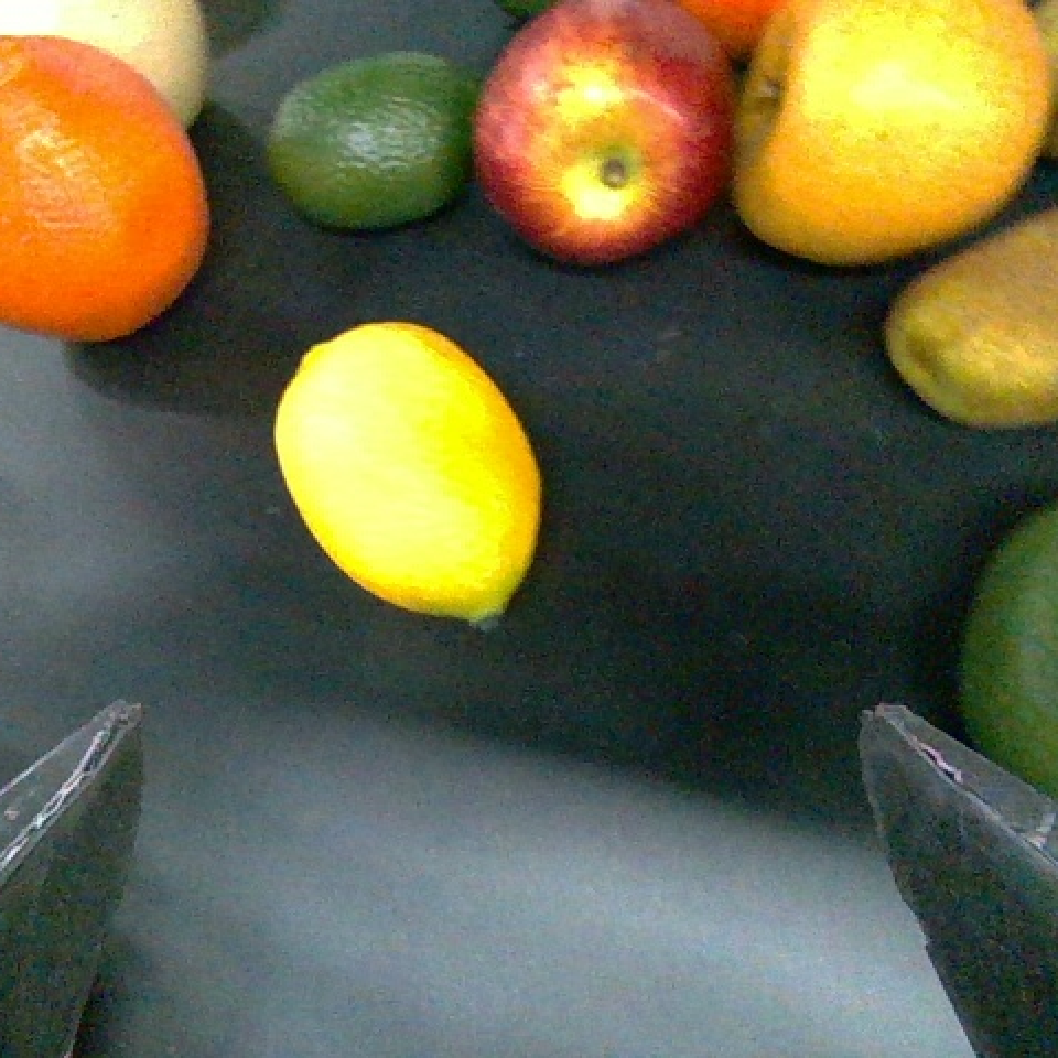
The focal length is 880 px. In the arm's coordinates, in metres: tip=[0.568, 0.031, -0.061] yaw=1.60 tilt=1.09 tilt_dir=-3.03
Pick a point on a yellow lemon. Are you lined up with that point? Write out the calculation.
Yellow lemon: pixel (408, 463)
Spot straight below the gripper: (545, 928)
Offset right in the picture ≈ -0.025 m
Offset up in the picture ≈ 0.100 m
Picture right, in the arm's axes = (cos(yaw), sin(yaw)) = (cos(1.60), sin(1.60)) = (-0.029, 1.000)
Picture up, in the arm's axes = (-sin(yaw), cos(yaw)) = (-1.000, -0.029)
Move = offset right × picture right + offset up × picture up = -0.025 × (-0.029, 1.000) + 0.100 × (-1.000, -0.029) = (-0.099, -0.028) m
Target = tip + move = (0.568, 0.031) + (-0.099, -0.028) = (0.469, 0.003) m
Length of the move = √((-0.099)² + (-0.028)²) = 0.103 m
Lined up (within 0.02 m)? 0.103 ≥ 0.02, so no
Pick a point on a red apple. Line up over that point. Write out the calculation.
Red apple: pixel (605, 120)
Spot straight below the gripper: (545, 928)
Offset right in the picture ≈ 0.035 m
Offset up in the picture ≈ 0.212 m
Picture right, in the arm's axes = (cos(yaw), sin(yaw)) = (cos(1.60), sin(1.60)) = (-0.029, 1.000)
Picture up, in the arm's axes = (-sin(yaw), cos(yaw)) = (-1.000, -0.029)
Move = offset right × picture right + offset up × picture up = 0.035 × (-0.029, 1.000) + 0.212 × (-1.000, -0.029) = (-0.213, 0.029) m
Target = tip + move = (0.568, 0.031) + (-0.213, 0.029) = (0.355, 0.060) m
Length of the move = √((-0.213)² + 0.029²) = 0.215 m
Lined up already (within 0.02 m)? 0.215 ≥ 0.02, so no
